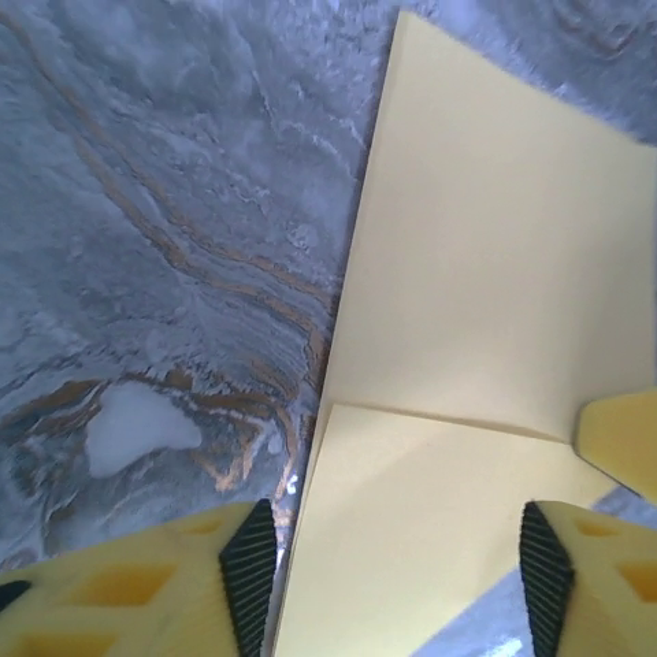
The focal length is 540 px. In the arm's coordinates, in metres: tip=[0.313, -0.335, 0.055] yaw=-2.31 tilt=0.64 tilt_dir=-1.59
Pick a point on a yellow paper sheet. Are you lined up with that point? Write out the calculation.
Yellow paper sheet: pixel (415, 500)
Going straight down, the gripper lands at: (315, 470)
Error right in the picture: about 0.028 m
Error up in the picture: about -0.011 m
Picture right, in the arm's axes = (cos(yaw), sin(yaw)) = (cos(-2.31), sin(-2.31)) = (-0.674, -0.739)
Picture up, in the arm's axes = (-sin(yaw), cos(yaw)) = (0.739, -0.674)
Move = error right * picture right + error up * picture up = 0.028 * (-0.674, -0.739) + (-0.011) * (0.739, -0.674) = (-0.027, -0.013) m
New position = tip + move = (0.313, -0.335) + (-0.027, -0.013) = (0.286, -0.348) m
Length of the move = sqrt((-0.027)^2 + (-0.013)^2) = 0.030 m
Lined up (within 0.02 m)? 0.030 >= 0.02, so no
